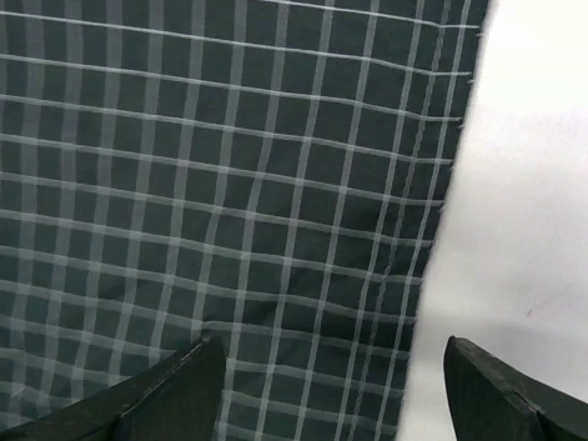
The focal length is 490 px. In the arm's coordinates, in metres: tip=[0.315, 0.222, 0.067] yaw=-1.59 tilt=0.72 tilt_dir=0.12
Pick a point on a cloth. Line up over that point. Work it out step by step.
Cloth: at (176, 160)
Going straight down, the gripper lands at: (350, 306)
Gap right in the image ≈ -0.075 m
Gap up in the image ≈ 0.063 m
Image right, in the arm's axes = (cos(yaw), sin(yaw)) = (cos(-1.59), sin(-1.59)) = (-0.019, -1.000)
Image up, in the arm's axes = (-sin(yaw), cos(yaw)) = (1.000, -0.019)
Move = gap right × image right + gap up × image up = -0.075 × (-0.019, -1.000) + 0.063 × (1.000, -0.019) = (0.064, 0.074) m
New position = tip + move = (0.315, 0.222) + (0.064, 0.074) = (0.379, 0.296) m
Length of the move = √(0.064² + 0.074²) = 0.098 m
Lined up already (within 0.02 m)? 0.098 ≥ 0.02, so no
